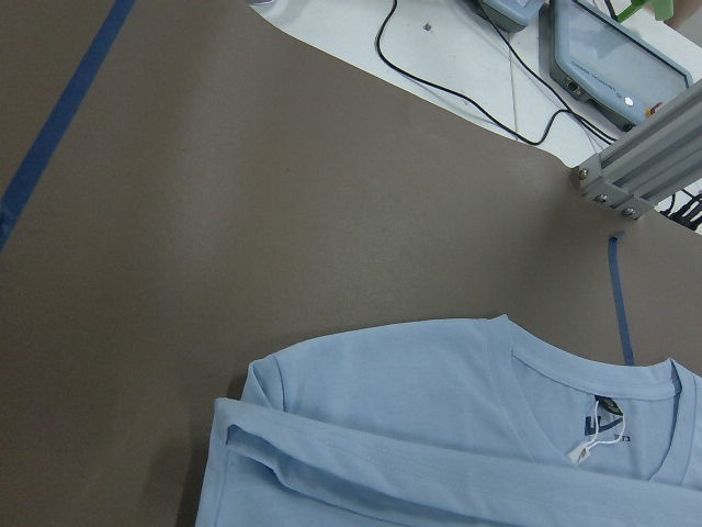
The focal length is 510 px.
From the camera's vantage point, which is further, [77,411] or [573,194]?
[573,194]

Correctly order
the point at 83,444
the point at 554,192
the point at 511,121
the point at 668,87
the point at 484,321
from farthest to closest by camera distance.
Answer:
the point at 668,87
the point at 511,121
the point at 554,192
the point at 484,321
the point at 83,444

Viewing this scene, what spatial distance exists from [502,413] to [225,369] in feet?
0.54

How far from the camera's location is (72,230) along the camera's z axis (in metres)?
0.24

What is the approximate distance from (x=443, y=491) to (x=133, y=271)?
0.19m

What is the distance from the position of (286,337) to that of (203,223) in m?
0.07

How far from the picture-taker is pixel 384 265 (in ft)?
1.03

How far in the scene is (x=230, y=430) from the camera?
22.4 centimetres

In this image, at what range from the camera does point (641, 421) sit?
352 millimetres

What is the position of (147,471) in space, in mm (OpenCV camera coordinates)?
(-85, 85, 211)

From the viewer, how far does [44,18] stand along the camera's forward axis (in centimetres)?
28.2

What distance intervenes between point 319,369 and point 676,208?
579mm

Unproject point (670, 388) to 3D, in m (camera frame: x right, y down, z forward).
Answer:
(0.240, 0.091, 0.382)

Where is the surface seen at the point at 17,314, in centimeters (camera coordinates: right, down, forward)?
(-14.1, 2.0, 21.5)

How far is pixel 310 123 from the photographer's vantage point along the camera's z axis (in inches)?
13.24

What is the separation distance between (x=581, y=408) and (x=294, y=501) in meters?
0.20

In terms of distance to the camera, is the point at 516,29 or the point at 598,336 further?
the point at 516,29

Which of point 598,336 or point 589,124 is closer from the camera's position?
point 598,336

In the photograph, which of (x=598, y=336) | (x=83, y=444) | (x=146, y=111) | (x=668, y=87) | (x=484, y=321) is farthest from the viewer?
(x=668, y=87)

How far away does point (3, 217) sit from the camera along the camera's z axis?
22.9cm

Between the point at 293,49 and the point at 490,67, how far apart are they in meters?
0.39

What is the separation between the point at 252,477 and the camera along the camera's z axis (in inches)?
8.98

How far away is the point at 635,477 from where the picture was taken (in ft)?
1.07
